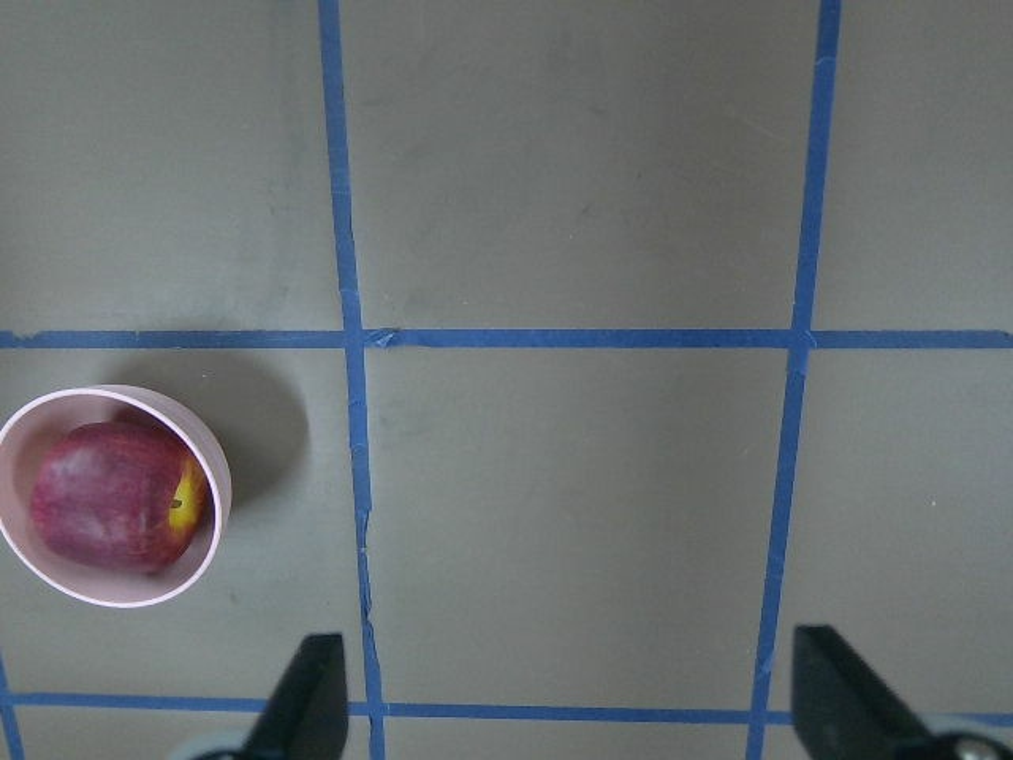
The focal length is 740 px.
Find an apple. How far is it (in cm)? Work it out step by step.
Position in the image: (121, 497)
Opposite edges: (106, 567), (134, 425)
Size in pixels = √((134 - 106)² + (567 - 425)²) = 145 px
Actual size ≈ 7.1 cm
Depth = focal length × actual size / size in pixels = 740 × 7.1 / 145 = 36.2 cm
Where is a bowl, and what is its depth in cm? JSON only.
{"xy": [48, 418], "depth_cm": 38.1}
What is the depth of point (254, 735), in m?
0.111
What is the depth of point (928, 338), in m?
0.380
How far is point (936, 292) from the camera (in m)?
0.374
